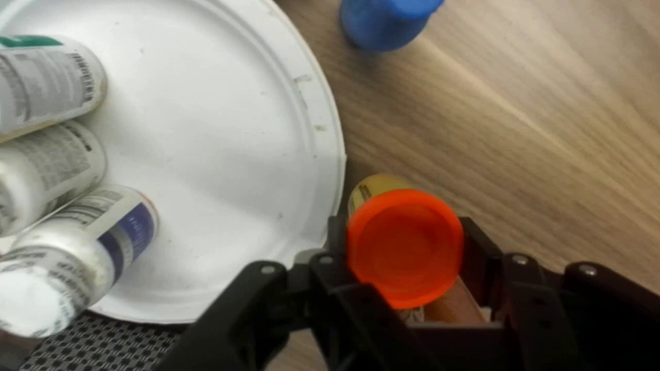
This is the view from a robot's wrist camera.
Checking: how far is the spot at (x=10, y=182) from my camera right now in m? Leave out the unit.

0.159

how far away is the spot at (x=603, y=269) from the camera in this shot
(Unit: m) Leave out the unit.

0.116

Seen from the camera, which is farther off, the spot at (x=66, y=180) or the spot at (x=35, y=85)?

spot at (x=66, y=180)

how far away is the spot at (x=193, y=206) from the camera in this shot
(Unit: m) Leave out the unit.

0.236

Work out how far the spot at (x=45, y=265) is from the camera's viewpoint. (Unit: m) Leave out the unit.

0.162

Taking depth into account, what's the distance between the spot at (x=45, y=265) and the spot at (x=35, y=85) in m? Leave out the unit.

0.076

